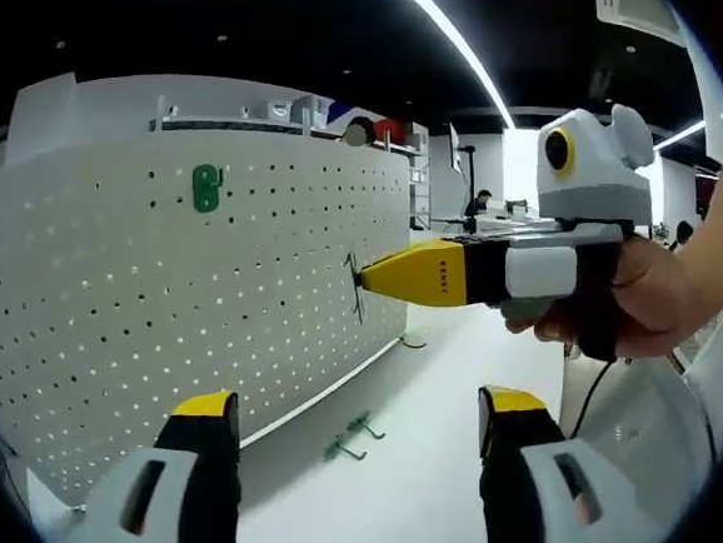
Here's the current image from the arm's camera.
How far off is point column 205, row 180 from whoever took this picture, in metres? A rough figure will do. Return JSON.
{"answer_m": 0.20}

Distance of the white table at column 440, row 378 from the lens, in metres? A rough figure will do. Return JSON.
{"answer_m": 0.42}

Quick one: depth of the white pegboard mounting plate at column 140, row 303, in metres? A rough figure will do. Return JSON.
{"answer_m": 0.17}

